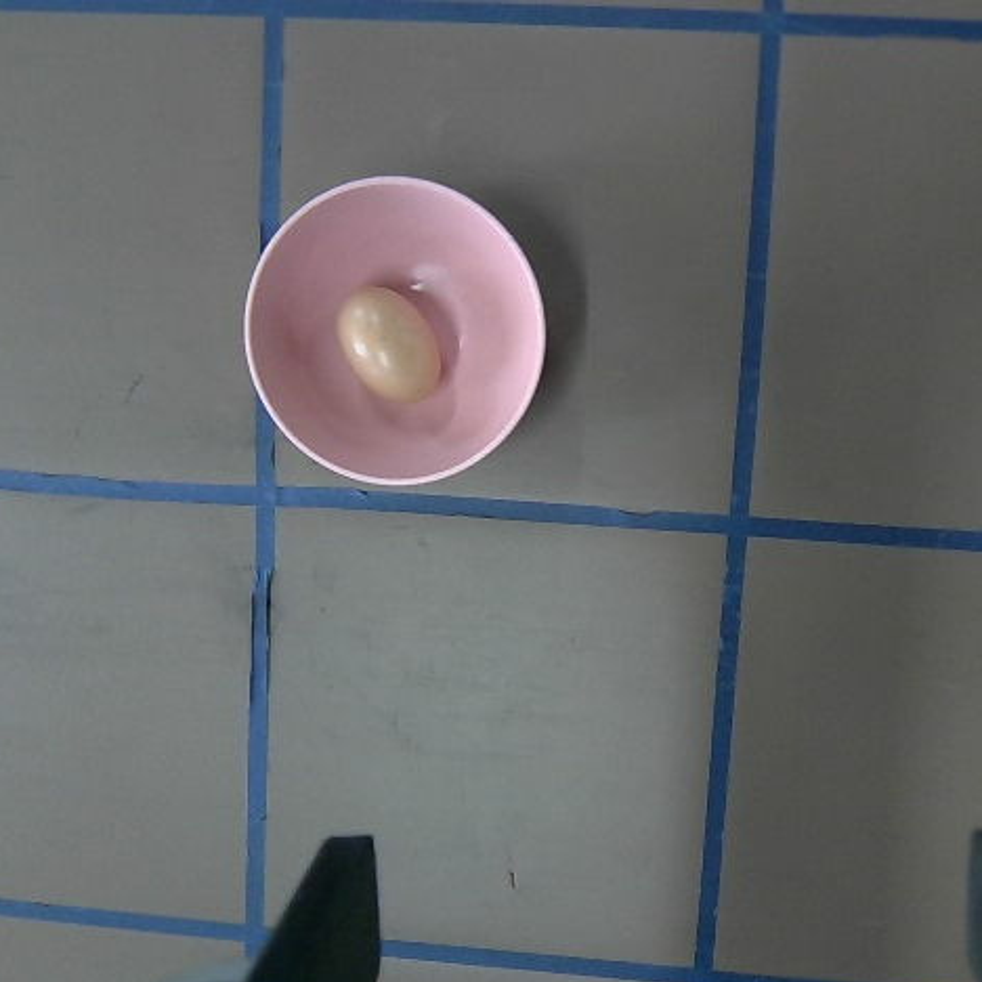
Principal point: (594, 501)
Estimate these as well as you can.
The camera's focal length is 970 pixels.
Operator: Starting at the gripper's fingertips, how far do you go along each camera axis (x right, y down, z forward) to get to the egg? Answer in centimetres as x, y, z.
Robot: -11.2, -13.6, 30.7
